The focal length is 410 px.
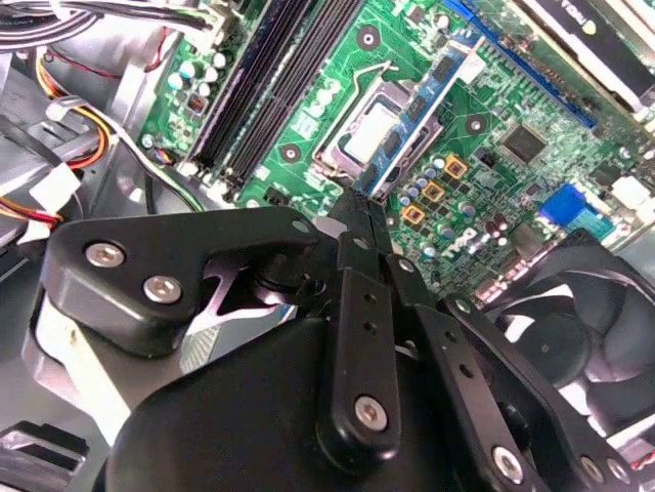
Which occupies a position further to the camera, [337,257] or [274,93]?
[274,93]

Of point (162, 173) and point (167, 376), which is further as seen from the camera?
point (162, 173)

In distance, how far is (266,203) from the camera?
25.9 centimetres

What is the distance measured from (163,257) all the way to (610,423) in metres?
0.159

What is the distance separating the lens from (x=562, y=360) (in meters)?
0.170

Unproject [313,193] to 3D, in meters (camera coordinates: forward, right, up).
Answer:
(0.254, -0.008, 0.031)

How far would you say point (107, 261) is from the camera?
7.4 centimetres

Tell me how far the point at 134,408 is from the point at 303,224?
68 mm

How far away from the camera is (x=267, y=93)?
22.2 cm

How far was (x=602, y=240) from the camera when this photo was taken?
0.732 feet

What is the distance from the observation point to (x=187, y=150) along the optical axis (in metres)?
0.244

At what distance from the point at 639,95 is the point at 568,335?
0.098 metres

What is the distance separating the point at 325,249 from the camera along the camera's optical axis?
125 mm

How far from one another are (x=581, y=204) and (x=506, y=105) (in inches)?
2.80

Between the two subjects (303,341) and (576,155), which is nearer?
(303,341)

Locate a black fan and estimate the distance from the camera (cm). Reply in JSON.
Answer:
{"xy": [573, 308], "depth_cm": 18.6}

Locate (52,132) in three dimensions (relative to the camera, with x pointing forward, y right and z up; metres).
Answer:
(0.210, -0.143, 0.058)

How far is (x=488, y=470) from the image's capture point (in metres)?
0.064
